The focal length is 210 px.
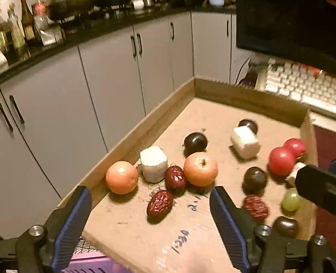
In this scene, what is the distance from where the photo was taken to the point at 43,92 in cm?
66.8

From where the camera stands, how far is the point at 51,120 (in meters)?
0.736

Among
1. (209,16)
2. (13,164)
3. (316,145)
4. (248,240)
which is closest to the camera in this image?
(248,240)

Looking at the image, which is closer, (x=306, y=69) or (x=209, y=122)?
(x=209, y=122)

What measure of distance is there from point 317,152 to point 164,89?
4.133 ft

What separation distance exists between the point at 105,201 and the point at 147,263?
7.8cm

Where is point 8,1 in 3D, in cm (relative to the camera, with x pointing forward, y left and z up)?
(69.3, 84.6, 73.7)

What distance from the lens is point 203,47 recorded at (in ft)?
5.120

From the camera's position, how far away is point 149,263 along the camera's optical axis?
145 millimetres

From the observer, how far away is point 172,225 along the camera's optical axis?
172 mm

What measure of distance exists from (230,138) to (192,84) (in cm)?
11.7

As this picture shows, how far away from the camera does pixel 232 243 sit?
0.257 ft

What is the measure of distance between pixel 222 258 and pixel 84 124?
2.901 ft

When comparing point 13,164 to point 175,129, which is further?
point 13,164

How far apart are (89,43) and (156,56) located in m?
0.527

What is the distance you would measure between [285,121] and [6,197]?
0.923 metres

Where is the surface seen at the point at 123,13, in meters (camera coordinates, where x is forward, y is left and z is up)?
(1.100, 0.264, 0.759)

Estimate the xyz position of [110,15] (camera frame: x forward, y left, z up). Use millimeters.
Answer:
(979, 306, 671)

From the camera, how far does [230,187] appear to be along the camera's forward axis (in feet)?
0.659

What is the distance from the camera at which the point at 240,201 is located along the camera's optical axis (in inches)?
7.36

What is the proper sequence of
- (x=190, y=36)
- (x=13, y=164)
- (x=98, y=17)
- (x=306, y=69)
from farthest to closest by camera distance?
(x=190, y=36) → (x=98, y=17) → (x=13, y=164) → (x=306, y=69)

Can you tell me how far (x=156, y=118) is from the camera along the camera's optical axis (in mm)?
259

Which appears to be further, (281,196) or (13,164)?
(13,164)
